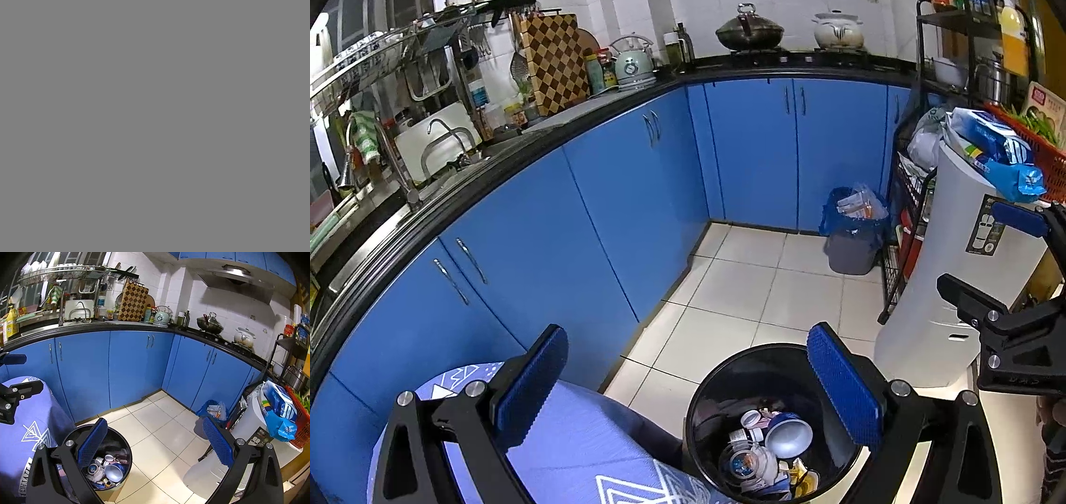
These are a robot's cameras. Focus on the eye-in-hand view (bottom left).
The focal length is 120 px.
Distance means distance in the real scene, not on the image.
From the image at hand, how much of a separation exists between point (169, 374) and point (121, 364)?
2.134 ft

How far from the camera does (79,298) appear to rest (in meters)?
0.757

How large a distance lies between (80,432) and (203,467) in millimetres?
632

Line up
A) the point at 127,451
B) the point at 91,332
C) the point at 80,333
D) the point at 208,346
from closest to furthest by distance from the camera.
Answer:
the point at 127,451
the point at 80,333
the point at 91,332
the point at 208,346

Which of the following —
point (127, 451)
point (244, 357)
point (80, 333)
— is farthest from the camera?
point (244, 357)

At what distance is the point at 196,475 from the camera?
1.720 ft

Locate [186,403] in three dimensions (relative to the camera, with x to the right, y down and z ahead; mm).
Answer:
(356, 228, 1324)

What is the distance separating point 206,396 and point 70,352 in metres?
1.198

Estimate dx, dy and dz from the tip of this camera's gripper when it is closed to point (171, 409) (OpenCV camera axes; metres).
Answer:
(0.179, 0.252, 1.162)

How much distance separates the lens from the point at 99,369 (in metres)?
0.785

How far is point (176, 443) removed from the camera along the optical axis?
3.021 feet

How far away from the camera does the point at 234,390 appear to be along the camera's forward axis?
886 mm

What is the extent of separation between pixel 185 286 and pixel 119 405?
68.46 inches

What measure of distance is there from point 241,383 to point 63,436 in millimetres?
1241

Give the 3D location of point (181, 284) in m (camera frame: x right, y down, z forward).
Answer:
(0.356, -1.321, 1.157)

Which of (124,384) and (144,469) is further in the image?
(124,384)

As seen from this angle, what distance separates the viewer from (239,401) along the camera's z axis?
0.712 m

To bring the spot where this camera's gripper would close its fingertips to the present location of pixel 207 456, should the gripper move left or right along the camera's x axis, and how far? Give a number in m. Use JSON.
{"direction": "right", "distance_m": 0.321}

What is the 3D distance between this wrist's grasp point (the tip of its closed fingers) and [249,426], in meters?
0.395

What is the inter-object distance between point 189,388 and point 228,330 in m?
0.928

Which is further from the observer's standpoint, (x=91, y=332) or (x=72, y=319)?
(x=72, y=319)

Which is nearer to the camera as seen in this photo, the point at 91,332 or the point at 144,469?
the point at 91,332

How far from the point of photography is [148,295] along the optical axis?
1.100 m

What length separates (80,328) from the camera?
1.784 ft

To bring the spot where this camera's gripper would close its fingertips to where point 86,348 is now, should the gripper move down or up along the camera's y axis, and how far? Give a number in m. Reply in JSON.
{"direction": "up", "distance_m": 0.259}

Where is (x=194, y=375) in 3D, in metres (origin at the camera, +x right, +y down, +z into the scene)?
(0.398, -0.083, 1.154)

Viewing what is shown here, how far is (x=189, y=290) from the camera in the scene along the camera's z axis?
1.294 meters
